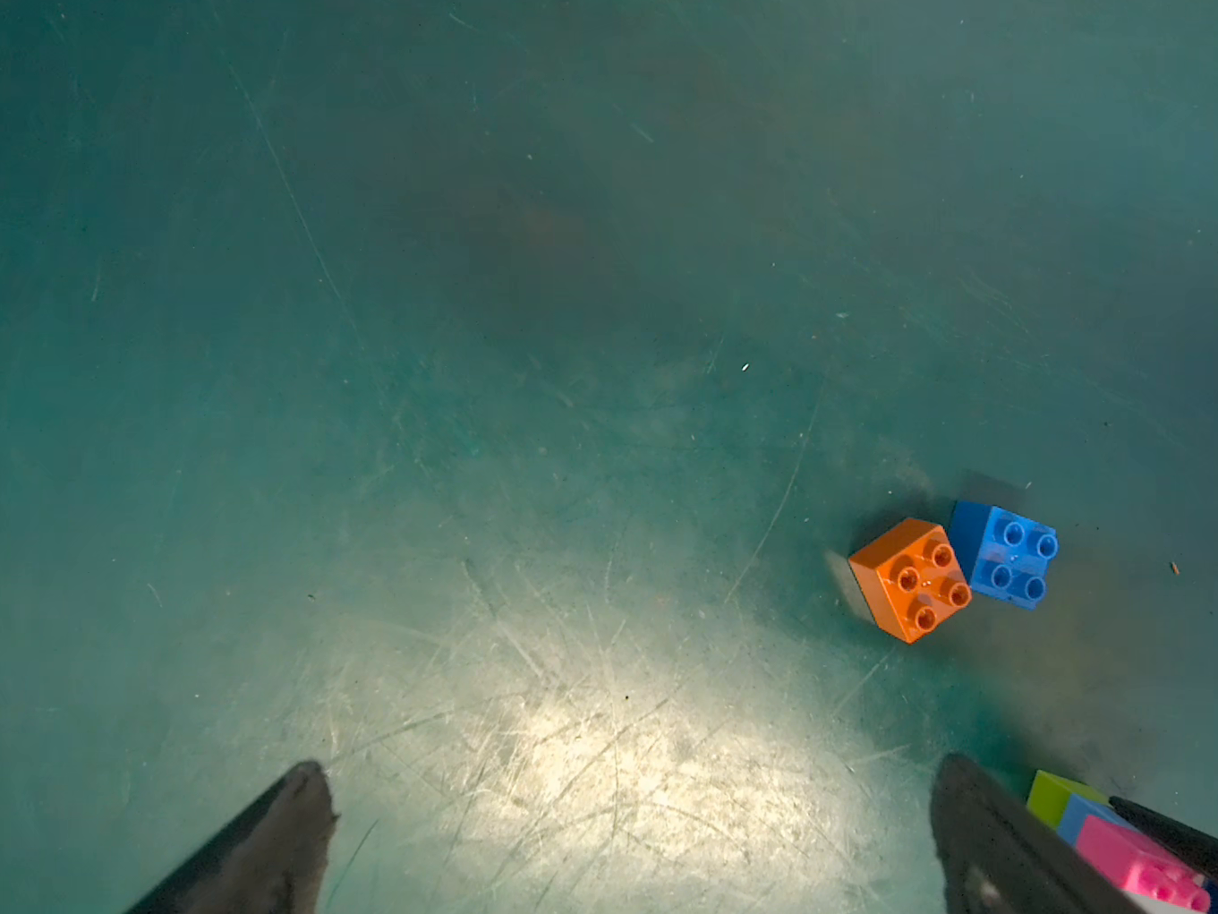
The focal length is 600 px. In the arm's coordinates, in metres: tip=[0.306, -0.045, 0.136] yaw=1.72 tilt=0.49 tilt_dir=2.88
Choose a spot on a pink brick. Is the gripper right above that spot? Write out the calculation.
Pink brick: pixel (1120, 854)
Where the gripper would land: (560, 555)
Offset right in the image ≈ 0.197 m
Offset up in the image ≈ -0.102 m
Image right, in the arm's axes = (cos(yaw), sin(yaw)) = (cos(1.72), sin(1.72)) = (-0.149, 0.989)
Image up, in the arm's axes = (-sin(yaw), cos(yaw)) = (-0.989, -0.149)
Move = offset right × image right + offset up × image up = 0.197 × (-0.149, 0.989) + (-0.102) × (-0.989, -0.149) = (0.072, 0.210) m
Goal = tip + move = (0.306, -0.045) + (0.072, 0.210) = (0.378, 0.165) m
Distance to move = √(0.072² + 0.210²) = 0.222 m
Lined up (within 0.02 m)? 0.222 ≥ 0.02, so no
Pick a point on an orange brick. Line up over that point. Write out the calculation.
Orange brick: pixel (906, 567)
Where the gripper would land: (560, 555)
Offset right in the image ≈ 0.124 m
Offset up in the image ≈ -0.005 m
Image right, in the arm's axes = (cos(yaw), sin(yaw)) = (cos(1.72), sin(1.72)) = (-0.149, 0.989)
Image up, in the arm's axes = (-sin(yaw), cos(yaw)) = (-0.989, -0.149)
Move = offset right × image right + offset up × image up = 0.124 × (-0.149, 0.989) + (-0.005) × (-0.989, -0.149) = (-0.014, 0.123) m
Goal = tip + move = (0.306, -0.045) + (-0.014, 0.123) = (0.292, 0.078) m
Distance to move = √((-0.014)² + 0.123²) = 0.124 m
Already lined up (within 0.02 m)? 0.124 ≥ 0.02, so no
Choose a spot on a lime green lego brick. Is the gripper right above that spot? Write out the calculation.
Lime green lego brick: pixel (1049, 794)
Where the gripper would land: (560, 555)
Offset right in the image ≈ 0.200 m
Offset up in the image ≈ -0.102 m
Image right, in the arm's axes = (cos(yaw), sin(yaw)) = (cos(1.72), sin(1.72)) = (-0.149, 0.989)
Image up, in the arm's axes = (-sin(yaw), cos(yaw)) = (-0.989, -0.149)
Move = offset right × image right + offset up × image up = 0.200 × (-0.149, 0.989) + (-0.102) × (-0.989, -0.149) = (0.071, 0.213) m
Goal = tip + move = (0.306, -0.045) + (0.071, 0.213) = (0.377, 0.168) m
Distance to move = √(0.071² + 0.213²) = 0.225 m
Lined up (within 0.02 m)? 0.225 ≥ 0.02, so no
